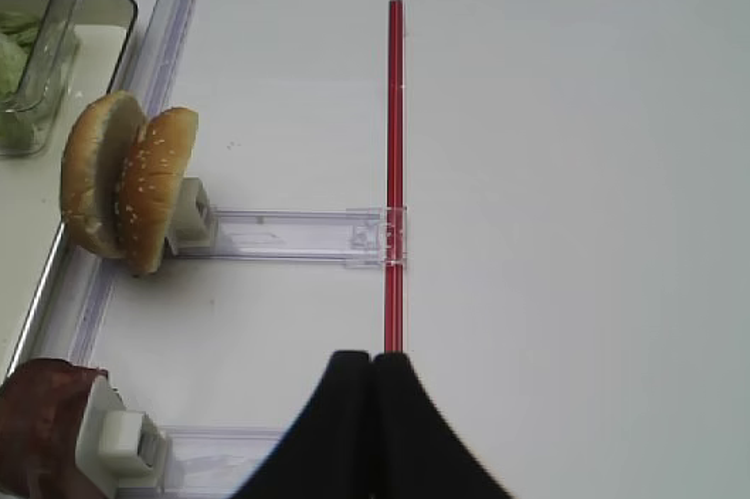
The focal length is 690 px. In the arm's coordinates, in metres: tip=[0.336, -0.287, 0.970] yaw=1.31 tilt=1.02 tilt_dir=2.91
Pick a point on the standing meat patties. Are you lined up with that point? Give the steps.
Standing meat patties: at (36, 457)
Where the gripper would land if lowered straight down: below the image
Gap right in the image ≈ -0.138 m
Gap up in the image ≈ 0.042 m
Image right, in the arm's axes = (cos(yaw), sin(yaw)) = (cos(1.31), sin(1.31)) = (0.258, 0.966)
Image up, in the arm's axes = (-sin(yaw), cos(yaw)) = (-0.966, 0.258)
Move = gap right × image right + gap up × image up = -0.138 × (0.258, 0.966) + 0.042 × (-0.966, 0.258) = (-0.076, -0.122) m
Goal = tip + move = (0.336, -0.287) + (-0.076, -0.122) = (0.260, -0.409) m
Distance to move = √((-0.076)² + (-0.122)²) = 0.144 m
Lined up (within 0.02 m)? 0.144 ≥ 0.02, so no
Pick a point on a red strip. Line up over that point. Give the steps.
Red strip: at (396, 152)
Where the gripper would land if lowered straight down: below the image
Gap right in the image ≈ 0.007 m
Gap up in the image ≈ 0.256 m
Image right, in the arm's axes = (cos(yaw), sin(yaw)) = (cos(1.31), sin(1.31)) = (0.258, 0.966)
Image up, in the arm's axes = (-sin(yaw), cos(yaw)) = (-0.966, 0.258)
Move = gap right × image right + gap up × image up = 0.007 × (0.258, 0.966) + 0.256 × (-0.966, 0.258) = (-0.245, 0.073) m
Goal = tip + move = (0.336, -0.287) + (-0.245, 0.073) = (0.091, -0.214) m
Distance to move = √((-0.245)² + 0.073²) = 0.256 m
Lined up to begin with (within 0.02 m)? 0.256 ≥ 0.02, so no
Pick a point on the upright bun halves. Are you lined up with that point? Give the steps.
Upright bun halves: at (129, 187)
Where the gripper would land if lowered straight down: below the image
Gap right in the image ≈ -0.122 m
Gap up in the image ≈ 0.165 m
Image right, in the arm's axes = (cos(yaw), sin(yaw)) = (cos(1.31), sin(1.31)) = (0.258, 0.966)
Image up, in the arm's axes = (-sin(yaw), cos(yaw)) = (-0.966, 0.258)
Move = gap right × image right + gap up × image up = -0.122 × (0.258, 0.966) + 0.165 × (-0.966, 0.258) = (-0.191, -0.075) m
Goal = tip + move = (0.336, -0.287) + (-0.191, -0.075) = (0.145, -0.362) m
Distance to move = √((-0.191)² + (-0.075)²) = 0.205 m
Lined up (within 0.02 m)? 0.205 ≥ 0.02, so no
